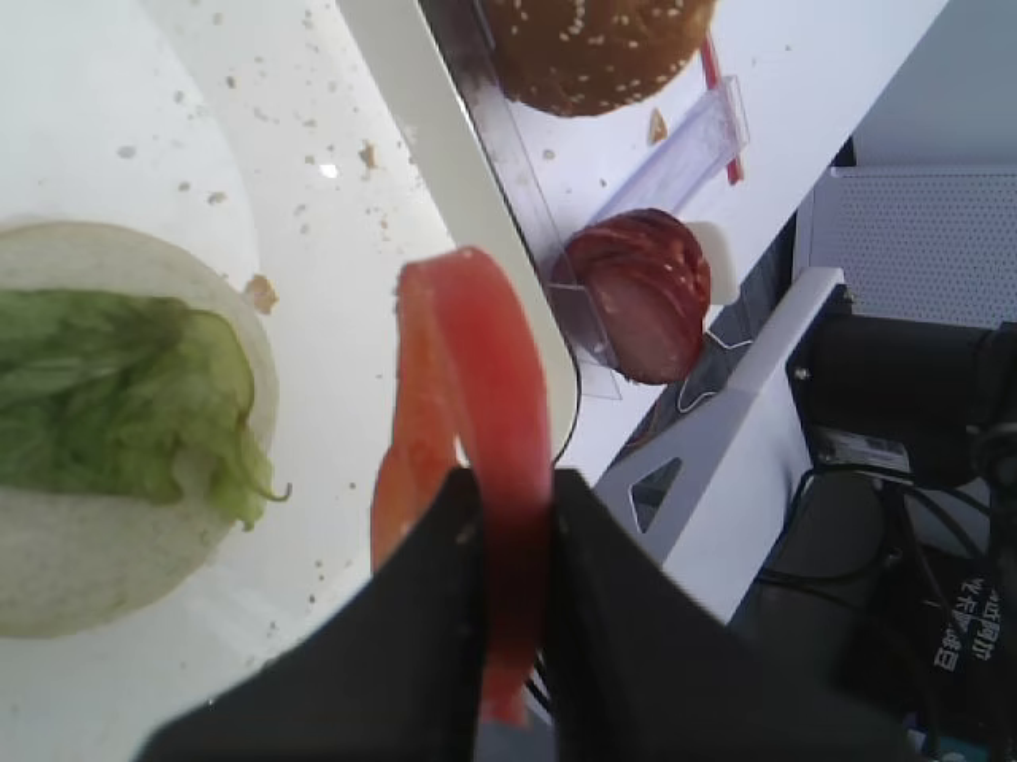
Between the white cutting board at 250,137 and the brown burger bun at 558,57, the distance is 90 millimeters.
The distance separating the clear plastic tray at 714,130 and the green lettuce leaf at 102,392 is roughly 312 millimeters.
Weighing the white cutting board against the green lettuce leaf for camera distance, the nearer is the green lettuce leaf.
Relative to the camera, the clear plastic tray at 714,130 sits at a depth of 390 millimeters.
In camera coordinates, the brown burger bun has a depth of 226 millimeters.
